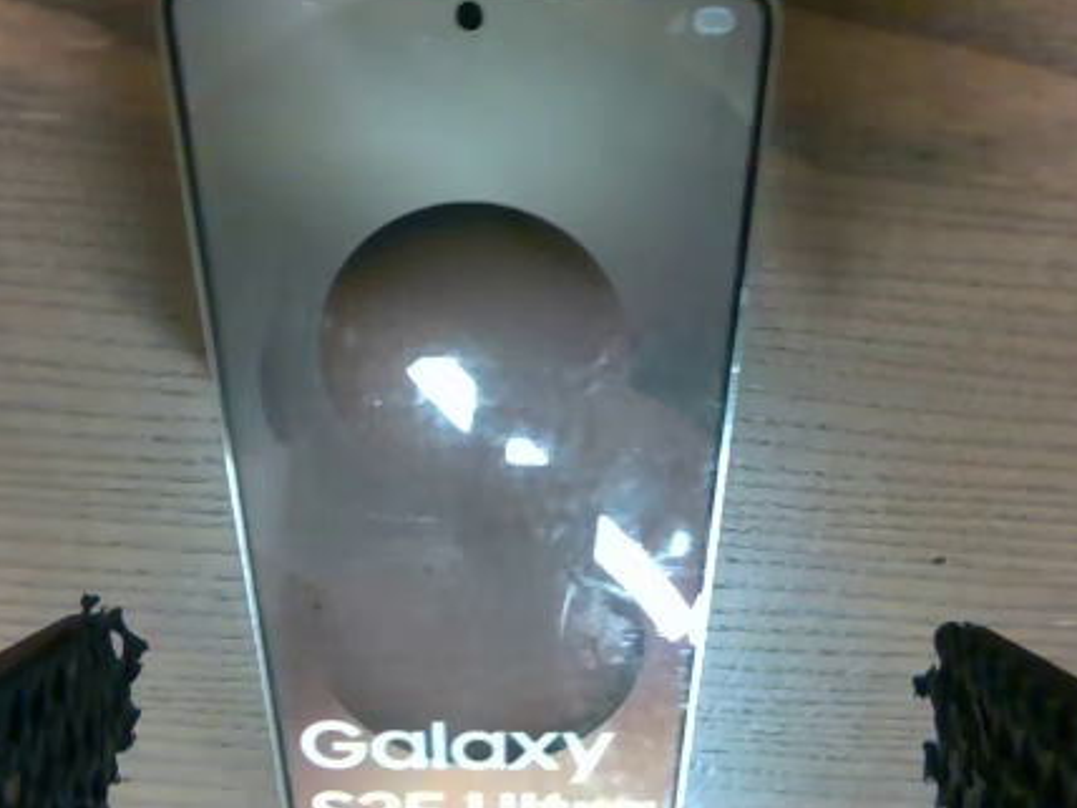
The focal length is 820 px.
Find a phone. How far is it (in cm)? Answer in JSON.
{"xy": [469, 134], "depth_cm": 10.6}
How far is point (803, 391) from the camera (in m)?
0.134
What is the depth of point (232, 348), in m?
0.118
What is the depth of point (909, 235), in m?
0.124
